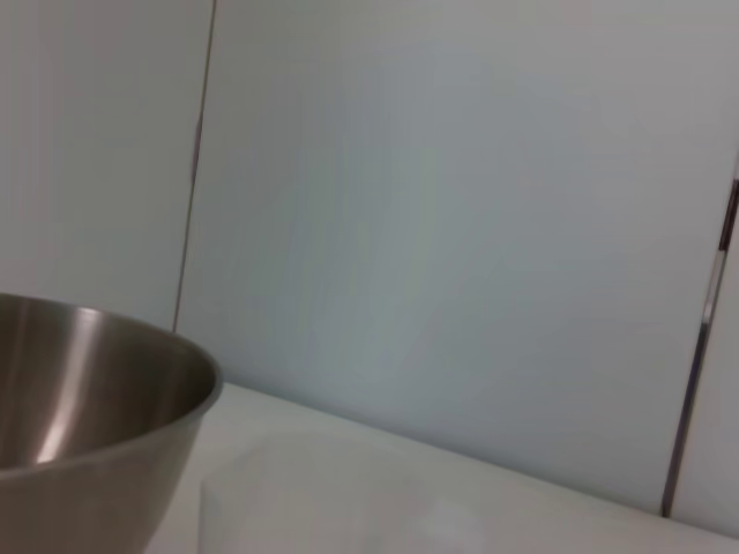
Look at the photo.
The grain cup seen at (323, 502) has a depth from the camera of 38.4 cm.
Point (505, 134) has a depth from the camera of 47.3 cm.
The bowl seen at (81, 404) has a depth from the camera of 30.8 cm.
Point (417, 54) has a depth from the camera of 49.5 cm.
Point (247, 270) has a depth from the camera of 57.5 cm.
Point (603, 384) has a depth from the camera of 45.9 cm.
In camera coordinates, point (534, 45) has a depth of 46.0 cm.
